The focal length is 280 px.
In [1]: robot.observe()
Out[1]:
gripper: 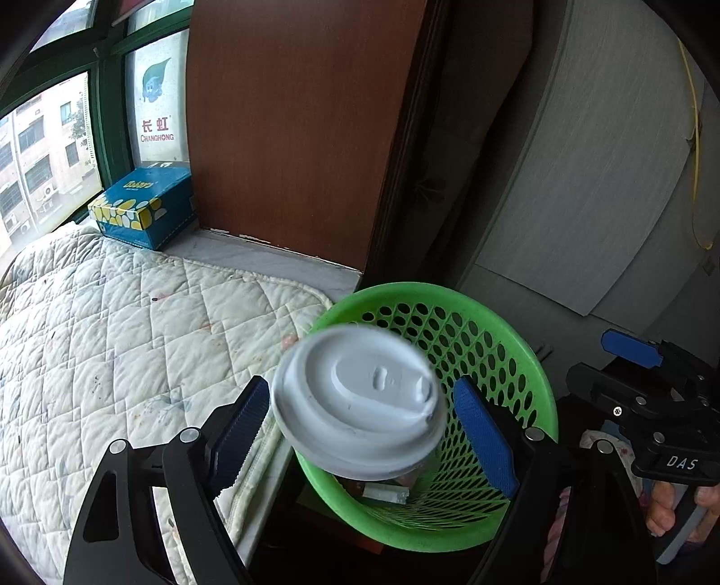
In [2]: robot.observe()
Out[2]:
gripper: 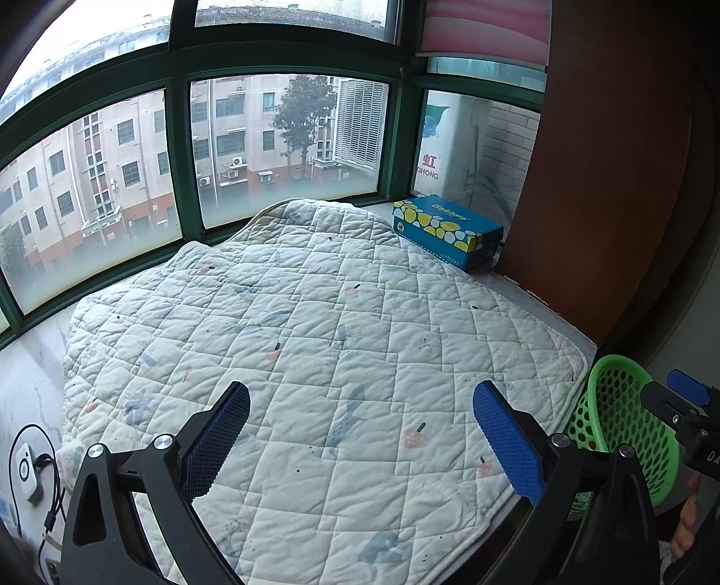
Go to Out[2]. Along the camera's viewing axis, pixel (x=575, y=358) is 0.367m out.
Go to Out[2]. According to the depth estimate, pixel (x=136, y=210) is 0.453m from the camera.
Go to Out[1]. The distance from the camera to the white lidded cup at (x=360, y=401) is 0.110m.
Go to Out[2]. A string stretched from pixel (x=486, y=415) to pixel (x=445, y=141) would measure 1.066m.
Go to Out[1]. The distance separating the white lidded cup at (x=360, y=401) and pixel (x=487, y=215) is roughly 0.548m.
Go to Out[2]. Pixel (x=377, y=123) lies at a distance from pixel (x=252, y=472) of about 0.885m.
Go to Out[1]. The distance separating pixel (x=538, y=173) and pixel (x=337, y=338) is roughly 0.502m.
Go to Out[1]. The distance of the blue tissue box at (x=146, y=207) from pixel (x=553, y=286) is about 0.815m.
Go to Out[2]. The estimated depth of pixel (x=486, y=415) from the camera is 0.098m.
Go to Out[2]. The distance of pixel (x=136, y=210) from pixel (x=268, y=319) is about 0.445m.
